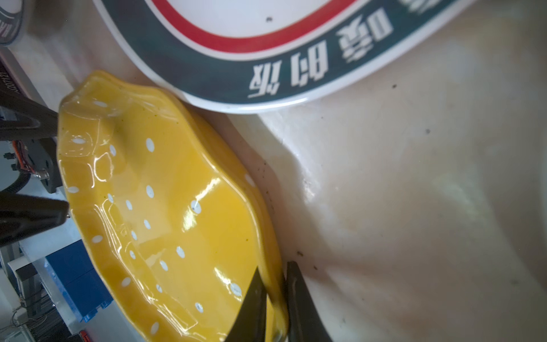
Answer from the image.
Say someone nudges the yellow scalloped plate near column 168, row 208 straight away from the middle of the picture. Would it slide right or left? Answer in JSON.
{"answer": "left"}
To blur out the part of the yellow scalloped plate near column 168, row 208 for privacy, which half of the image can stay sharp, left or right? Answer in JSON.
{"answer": "right"}
